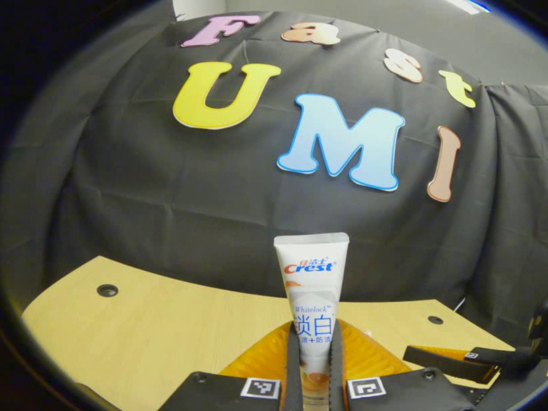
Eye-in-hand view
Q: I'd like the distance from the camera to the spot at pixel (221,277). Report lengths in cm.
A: 65.6 cm.
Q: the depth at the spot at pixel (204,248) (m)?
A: 0.657 m.
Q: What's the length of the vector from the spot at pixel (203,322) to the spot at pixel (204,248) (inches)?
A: 12.1 in.
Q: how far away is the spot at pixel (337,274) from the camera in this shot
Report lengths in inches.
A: 3.5 in.
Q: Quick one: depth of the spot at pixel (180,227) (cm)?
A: 65.5 cm.
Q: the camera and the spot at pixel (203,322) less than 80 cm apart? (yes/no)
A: Yes.
